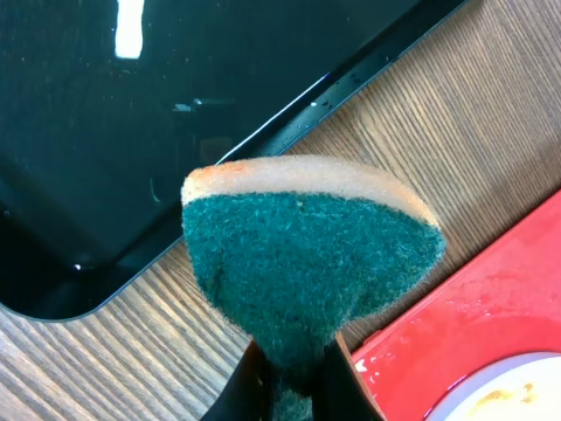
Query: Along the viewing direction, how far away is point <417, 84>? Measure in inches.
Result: Depth: 7.7 inches.
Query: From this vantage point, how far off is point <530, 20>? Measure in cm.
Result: I'd say 19.9 centimeters.
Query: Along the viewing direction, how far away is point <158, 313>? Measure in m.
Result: Roughly 0.199 meters.
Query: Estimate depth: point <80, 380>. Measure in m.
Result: I'd estimate 0.199 meters.
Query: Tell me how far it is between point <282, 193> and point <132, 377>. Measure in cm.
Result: The distance is about 18.2 centimeters.
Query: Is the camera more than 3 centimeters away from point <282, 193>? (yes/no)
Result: Yes
